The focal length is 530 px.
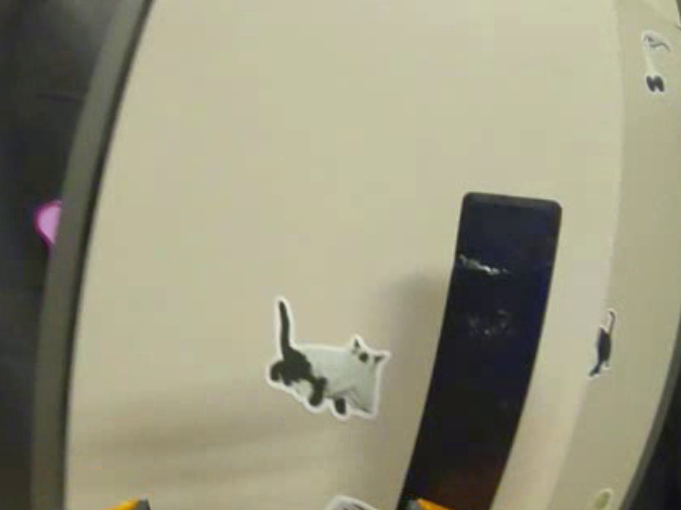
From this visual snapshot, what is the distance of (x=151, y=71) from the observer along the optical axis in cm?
26.8

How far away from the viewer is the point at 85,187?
266 mm

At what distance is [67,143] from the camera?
21.92 inches

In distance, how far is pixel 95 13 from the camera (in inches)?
21.58

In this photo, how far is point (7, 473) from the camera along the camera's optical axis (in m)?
0.552

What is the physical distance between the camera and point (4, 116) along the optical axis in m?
0.526

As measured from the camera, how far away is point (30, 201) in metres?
0.549

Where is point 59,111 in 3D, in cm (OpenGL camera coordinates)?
(-33.5, 20.4, -54.9)

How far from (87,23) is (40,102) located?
131 millimetres

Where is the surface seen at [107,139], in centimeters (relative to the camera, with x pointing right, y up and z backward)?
(-13.0, 7.6, -26.9)

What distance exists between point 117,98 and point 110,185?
0.197 ft

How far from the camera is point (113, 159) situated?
0.267m
